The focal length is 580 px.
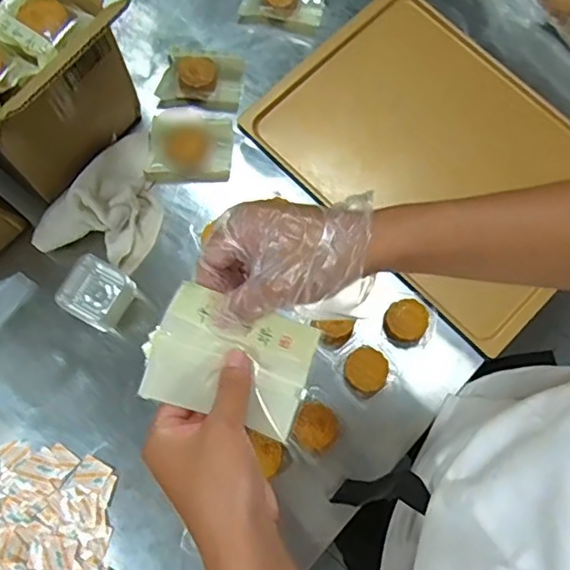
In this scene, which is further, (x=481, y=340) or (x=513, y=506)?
(x=481, y=340)

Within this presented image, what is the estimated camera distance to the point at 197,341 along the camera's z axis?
40.0cm

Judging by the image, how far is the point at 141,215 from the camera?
0.702 metres

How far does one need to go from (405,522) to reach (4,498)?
1.405ft

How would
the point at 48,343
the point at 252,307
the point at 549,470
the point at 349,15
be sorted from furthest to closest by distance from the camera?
the point at 349,15 → the point at 48,343 → the point at 252,307 → the point at 549,470

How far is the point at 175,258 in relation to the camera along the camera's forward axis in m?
0.699

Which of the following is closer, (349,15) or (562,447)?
(562,447)

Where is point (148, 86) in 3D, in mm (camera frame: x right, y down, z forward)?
(-183, -265, 768)

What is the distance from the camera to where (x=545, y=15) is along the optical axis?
78.3cm

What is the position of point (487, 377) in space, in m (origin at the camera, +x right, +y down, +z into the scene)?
(0.226, 0.103, 0.643)

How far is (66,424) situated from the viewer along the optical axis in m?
0.653

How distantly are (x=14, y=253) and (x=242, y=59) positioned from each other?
1.265 feet

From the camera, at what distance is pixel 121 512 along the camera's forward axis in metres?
0.629

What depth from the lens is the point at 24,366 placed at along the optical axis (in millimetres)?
661

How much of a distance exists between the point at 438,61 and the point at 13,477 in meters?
0.739

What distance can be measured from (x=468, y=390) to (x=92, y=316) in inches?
16.91

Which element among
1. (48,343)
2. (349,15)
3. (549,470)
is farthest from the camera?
(349,15)

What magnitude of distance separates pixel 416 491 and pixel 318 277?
23.9 centimetres

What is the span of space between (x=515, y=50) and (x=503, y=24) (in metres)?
0.050

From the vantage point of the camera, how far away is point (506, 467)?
1.163 feet

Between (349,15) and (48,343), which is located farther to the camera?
(349,15)

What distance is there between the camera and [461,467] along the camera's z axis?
0.391 metres

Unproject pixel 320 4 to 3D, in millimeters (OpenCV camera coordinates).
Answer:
(49, -383, 787)
